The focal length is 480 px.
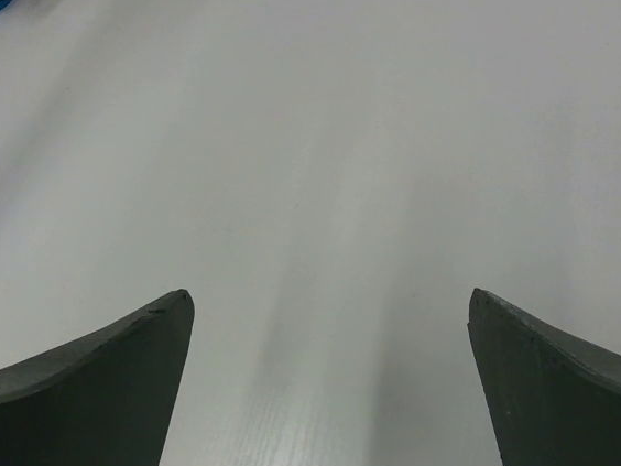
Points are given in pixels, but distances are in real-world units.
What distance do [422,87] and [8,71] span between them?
0.386 meters

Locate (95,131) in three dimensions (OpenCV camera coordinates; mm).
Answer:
(-165, -78, 376)

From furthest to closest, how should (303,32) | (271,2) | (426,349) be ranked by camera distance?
(271,2) → (303,32) → (426,349)

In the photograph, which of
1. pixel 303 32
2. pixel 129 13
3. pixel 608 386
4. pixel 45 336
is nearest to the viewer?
pixel 608 386

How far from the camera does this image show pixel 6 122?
1.367 feet

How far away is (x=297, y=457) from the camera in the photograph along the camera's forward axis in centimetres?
22.1

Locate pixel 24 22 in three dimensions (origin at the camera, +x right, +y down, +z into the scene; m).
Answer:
(-0.283, -0.208, 0.489)

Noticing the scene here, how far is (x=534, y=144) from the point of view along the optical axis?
0.855 feet

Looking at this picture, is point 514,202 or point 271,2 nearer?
point 514,202

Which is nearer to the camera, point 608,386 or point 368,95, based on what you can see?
point 608,386

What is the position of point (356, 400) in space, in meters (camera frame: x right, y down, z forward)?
(0.022, 0.080, 0.225)

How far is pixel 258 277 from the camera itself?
0.272 metres

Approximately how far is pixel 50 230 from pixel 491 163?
0.295m

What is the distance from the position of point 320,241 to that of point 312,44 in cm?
16.4

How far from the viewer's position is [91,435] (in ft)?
0.293

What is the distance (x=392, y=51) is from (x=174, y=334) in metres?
0.262

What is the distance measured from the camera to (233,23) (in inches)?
15.37

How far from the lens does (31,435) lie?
72 mm

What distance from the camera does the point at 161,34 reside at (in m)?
0.412

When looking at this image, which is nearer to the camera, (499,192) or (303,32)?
(499,192)

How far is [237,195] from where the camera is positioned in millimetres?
305

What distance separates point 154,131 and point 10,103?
169 millimetres

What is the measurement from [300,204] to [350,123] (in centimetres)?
6.4
